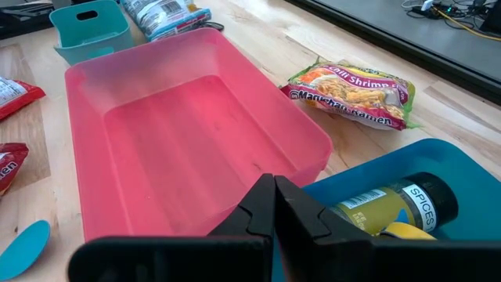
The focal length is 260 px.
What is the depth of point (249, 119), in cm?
31.9
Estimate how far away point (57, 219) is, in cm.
24.2
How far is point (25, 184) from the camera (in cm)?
26.9
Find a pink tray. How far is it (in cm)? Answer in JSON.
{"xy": [196, 133], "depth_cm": 30.8}
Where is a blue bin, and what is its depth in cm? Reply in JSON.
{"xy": [438, 160], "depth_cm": 20.4}
